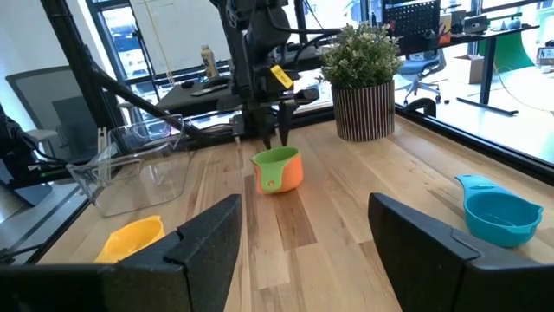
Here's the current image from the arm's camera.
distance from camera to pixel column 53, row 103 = 2124 millimeters.
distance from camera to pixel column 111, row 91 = 669 millimeters.
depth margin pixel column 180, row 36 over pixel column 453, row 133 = 2467 millimeters.
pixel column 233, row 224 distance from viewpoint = 91 millimeters.
